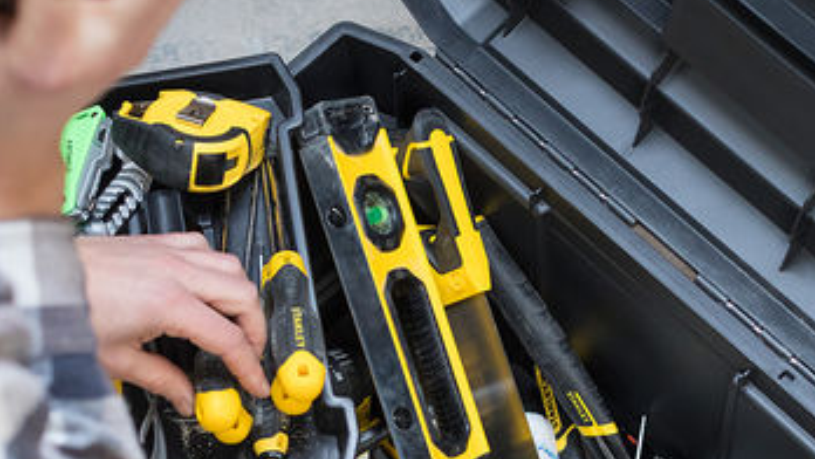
In this image, is the screwdriver near <289, 317> narrower than 0.05 m? Yes.
How far does the black tool tray near <329, 408> sit from the screwdriver near <289, 317> (meters)? 0.06
If I'm looking through this camera, how far away is the black tool tray near <329, 408> (meters)? 1.48
